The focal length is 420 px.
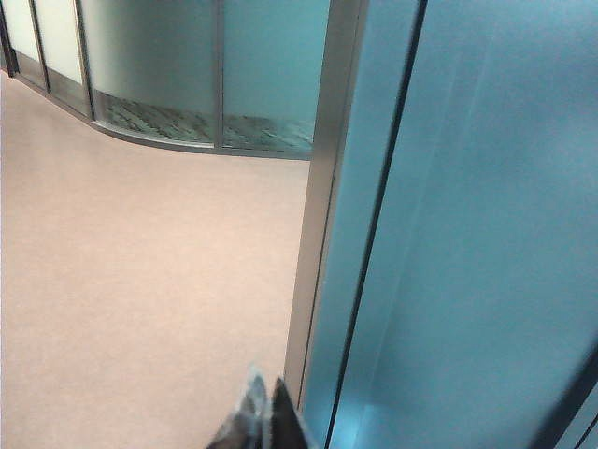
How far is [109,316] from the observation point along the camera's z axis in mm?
1315

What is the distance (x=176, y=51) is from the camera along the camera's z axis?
93.50 inches

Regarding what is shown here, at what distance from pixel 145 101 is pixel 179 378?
1.859 meters

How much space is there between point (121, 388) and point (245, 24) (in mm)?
1985

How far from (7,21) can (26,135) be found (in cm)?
103.6

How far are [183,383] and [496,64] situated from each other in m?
1.130

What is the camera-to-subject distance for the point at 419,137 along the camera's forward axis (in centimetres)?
22.6

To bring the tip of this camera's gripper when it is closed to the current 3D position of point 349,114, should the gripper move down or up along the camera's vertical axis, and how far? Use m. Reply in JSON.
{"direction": "up", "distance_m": 0.093}

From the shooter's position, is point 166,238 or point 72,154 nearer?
point 166,238

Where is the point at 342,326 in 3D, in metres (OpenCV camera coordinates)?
(0.024, 0.067, 0.282)

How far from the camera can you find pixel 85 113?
2.680 meters

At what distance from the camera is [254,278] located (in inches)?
61.29

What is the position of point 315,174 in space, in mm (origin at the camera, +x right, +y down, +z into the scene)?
(6, -34, 282)

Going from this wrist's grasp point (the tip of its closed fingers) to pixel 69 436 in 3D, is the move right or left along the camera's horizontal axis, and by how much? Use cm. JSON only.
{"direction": "left", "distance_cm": 53.9}

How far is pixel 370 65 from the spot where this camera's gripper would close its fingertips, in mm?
160

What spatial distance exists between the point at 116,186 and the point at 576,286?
2.070m

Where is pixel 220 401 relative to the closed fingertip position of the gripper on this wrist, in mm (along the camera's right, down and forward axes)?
(-212, 416, 1004)

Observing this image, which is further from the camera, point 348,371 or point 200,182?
point 200,182

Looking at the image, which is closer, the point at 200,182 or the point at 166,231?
the point at 166,231

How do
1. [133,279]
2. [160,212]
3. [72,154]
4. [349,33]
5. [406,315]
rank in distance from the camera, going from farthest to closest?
[72,154] > [160,212] > [133,279] > [406,315] > [349,33]

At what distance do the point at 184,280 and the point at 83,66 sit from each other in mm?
1760

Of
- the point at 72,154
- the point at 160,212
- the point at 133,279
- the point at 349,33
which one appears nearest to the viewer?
the point at 349,33

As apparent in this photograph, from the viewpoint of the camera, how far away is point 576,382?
0.363 meters

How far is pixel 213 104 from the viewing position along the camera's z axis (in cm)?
254.4

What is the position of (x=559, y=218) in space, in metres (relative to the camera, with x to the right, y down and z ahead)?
(0.163, -0.005, 0.276)

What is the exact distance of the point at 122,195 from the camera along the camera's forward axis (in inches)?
77.72

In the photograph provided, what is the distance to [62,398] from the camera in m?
1.059
